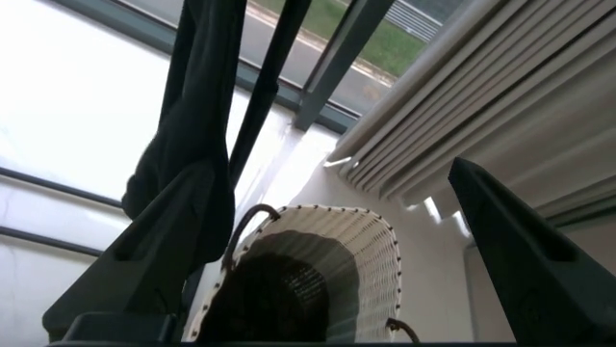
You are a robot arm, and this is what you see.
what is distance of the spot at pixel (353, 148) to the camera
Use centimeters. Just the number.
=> 115.8
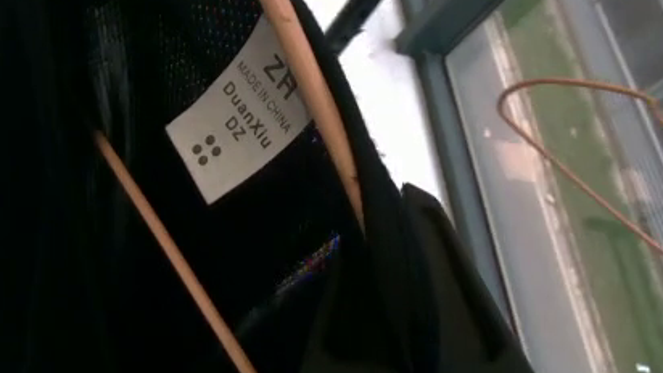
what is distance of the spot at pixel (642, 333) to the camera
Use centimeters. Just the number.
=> 106.7
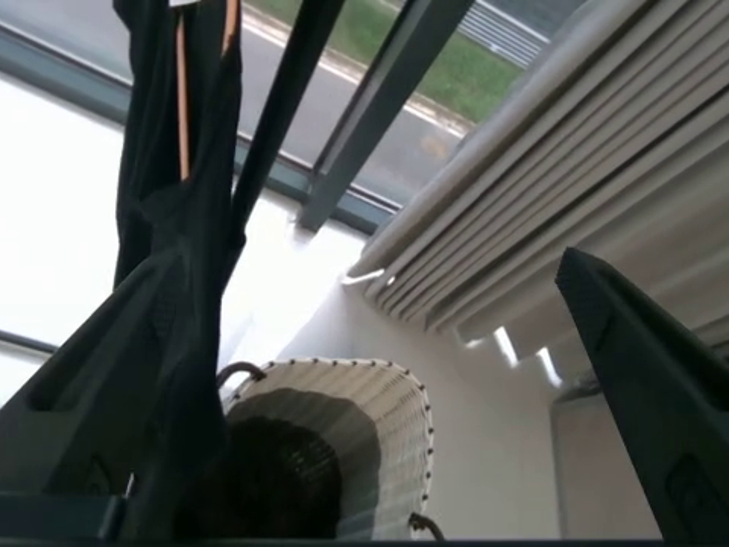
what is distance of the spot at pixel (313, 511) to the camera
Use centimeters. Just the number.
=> 101.9
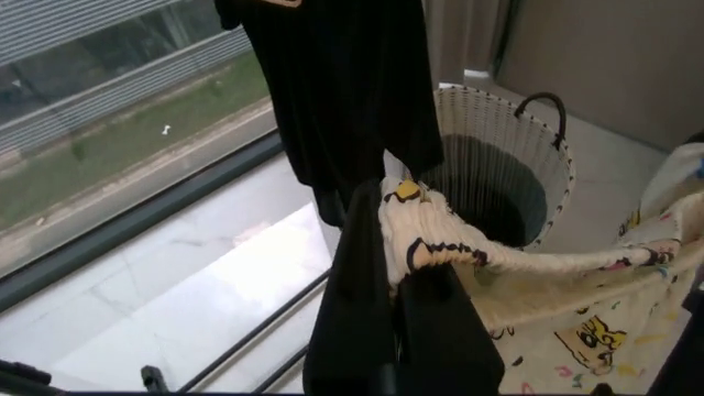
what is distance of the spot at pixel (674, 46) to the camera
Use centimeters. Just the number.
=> 114.2
